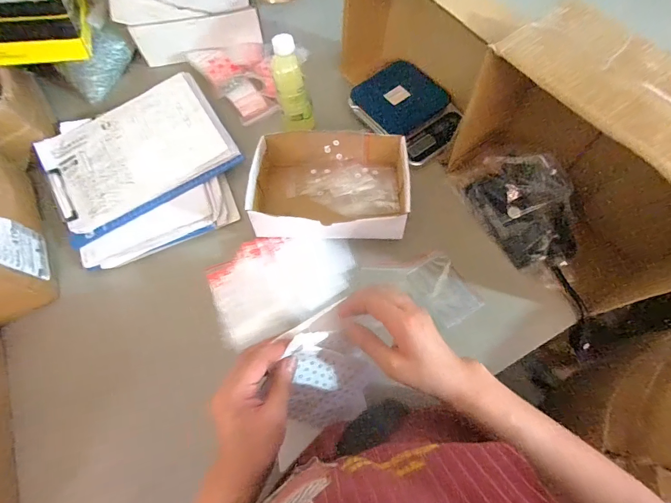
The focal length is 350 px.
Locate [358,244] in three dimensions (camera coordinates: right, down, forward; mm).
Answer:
(37, -11, 559)

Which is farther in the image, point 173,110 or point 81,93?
point 81,93

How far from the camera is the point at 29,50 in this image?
1.843ft

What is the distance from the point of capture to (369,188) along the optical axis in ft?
1.874

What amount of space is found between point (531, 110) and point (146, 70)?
0.742 metres

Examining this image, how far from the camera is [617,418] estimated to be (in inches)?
19.42

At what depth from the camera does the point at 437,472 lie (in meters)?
0.267

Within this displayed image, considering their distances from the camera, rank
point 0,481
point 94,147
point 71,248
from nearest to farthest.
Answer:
point 0,481 → point 71,248 → point 94,147

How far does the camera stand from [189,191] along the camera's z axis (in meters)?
0.583

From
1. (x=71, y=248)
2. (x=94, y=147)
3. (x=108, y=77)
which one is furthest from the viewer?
(x=108, y=77)

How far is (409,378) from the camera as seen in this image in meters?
0.341

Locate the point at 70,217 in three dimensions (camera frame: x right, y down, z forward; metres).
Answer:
(-0.426, -0.054, 0.556)

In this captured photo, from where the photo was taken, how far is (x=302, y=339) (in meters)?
0.367

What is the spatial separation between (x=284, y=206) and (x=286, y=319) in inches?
7.13

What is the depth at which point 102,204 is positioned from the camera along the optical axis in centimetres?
56.4

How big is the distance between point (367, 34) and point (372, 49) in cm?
2.9

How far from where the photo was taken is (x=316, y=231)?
535 millimetres

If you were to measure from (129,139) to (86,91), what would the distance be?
18.8 centimetres

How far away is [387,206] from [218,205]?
280 mm

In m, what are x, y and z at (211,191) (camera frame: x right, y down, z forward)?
(-0.210, -0.101, 0.587)

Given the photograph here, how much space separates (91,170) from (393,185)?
51.4cm

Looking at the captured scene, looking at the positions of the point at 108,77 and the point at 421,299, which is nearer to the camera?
the point at 421,299
